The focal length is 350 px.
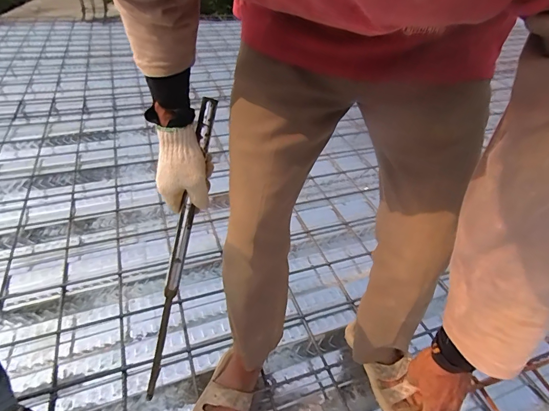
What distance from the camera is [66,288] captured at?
3.398 ft

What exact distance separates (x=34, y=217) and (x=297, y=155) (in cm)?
118.8

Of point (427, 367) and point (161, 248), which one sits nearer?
point (427, 367)

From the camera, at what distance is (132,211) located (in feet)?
4.444

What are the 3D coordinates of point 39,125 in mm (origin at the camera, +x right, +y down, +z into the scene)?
(-1226, -418, 1864)

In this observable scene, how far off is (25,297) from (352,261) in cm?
102.6

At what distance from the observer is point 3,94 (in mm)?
2140

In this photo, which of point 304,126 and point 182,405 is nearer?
point 304,126

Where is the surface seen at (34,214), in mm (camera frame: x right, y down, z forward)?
(-879, 34, 1307)

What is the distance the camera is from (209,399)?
73.5 centimetres

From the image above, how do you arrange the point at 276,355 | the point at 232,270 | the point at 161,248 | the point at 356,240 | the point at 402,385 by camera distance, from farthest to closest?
the point at 356,240 → the point at 161,248 → the point at 276,355 → the point at 402,385 → the point at 232,270

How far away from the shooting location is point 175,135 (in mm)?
526

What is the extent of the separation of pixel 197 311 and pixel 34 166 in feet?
3.559

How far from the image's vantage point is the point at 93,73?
2.491 metres

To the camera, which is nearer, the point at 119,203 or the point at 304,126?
the point at 304,126

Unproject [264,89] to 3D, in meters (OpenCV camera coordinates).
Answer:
(-0.015, -0.166, 0.507)

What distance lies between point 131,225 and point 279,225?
2.935 ft

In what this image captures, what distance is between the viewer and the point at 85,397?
79.6cm

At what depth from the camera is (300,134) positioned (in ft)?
1.737

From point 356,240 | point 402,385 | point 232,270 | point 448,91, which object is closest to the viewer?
point 448,91

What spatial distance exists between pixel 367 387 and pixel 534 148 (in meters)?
0.816

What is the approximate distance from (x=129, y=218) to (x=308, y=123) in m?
1.013

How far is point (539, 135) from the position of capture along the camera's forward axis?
0.796 ft
